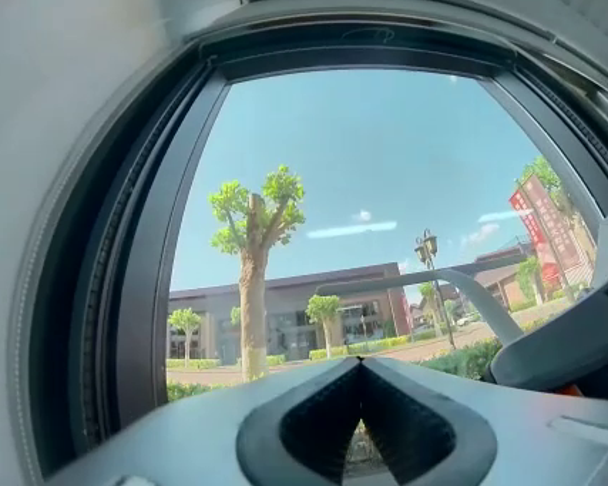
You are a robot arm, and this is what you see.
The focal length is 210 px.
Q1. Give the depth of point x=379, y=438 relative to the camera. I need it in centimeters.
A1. 7.4

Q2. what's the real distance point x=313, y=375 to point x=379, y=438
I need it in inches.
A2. 1.8

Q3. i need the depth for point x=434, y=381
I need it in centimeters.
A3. 6.2

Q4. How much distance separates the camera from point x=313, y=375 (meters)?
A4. 0.081

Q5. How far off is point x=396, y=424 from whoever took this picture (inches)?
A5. 2.5

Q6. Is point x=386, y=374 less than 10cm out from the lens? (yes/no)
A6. Yes

